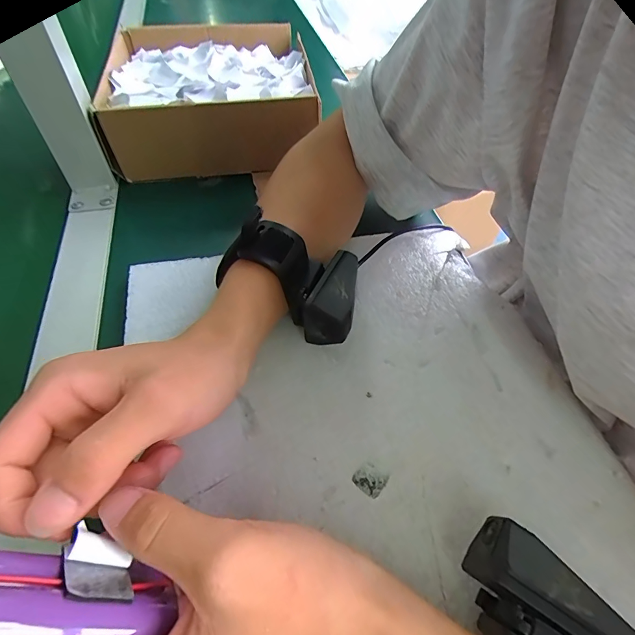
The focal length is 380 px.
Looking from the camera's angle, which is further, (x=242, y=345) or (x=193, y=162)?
(x=193, y=162)

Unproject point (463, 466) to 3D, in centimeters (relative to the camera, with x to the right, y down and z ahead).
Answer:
(8.4, 8.6, 22.1)

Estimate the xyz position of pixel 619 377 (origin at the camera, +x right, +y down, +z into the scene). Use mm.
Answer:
(142, 28, 181)

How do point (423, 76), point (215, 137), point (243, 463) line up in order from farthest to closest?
point (215, 137) > point (423, 76) > point (243, 463)

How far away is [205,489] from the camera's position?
8.15 inches

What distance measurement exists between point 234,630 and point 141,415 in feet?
0.247

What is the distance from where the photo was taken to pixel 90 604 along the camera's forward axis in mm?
117

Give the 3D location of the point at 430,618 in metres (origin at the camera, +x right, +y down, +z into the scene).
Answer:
(0.040, 0.107, 0.137)

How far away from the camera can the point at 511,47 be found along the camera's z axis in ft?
0.675

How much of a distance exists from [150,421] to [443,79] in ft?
0.820

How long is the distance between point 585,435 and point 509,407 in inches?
1.78

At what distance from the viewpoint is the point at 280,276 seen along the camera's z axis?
24.0 centimetres

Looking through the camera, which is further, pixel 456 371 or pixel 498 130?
pixel 456 371

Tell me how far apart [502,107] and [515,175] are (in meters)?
0.041

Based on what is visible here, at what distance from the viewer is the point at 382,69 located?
0.903 feet

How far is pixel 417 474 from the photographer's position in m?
0.219

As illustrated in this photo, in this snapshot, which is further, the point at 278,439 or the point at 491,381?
the point at 491,381

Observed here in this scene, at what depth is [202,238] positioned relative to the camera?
367mm

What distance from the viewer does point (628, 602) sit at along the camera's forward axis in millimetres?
183

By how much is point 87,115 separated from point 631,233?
399mm

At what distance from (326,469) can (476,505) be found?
8.4 centimetres

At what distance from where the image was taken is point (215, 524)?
0.128 meters

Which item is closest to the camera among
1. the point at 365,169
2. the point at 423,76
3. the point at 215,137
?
the point at 423,76
